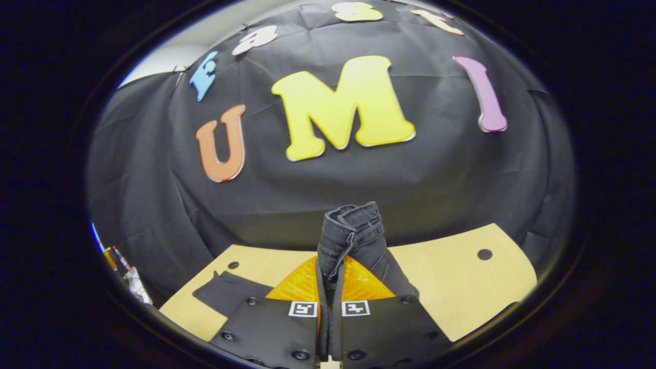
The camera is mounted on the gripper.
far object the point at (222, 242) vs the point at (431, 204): The point at (222, 242)
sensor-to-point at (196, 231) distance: 69 cm
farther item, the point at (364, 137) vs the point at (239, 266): The point at (239, 266)
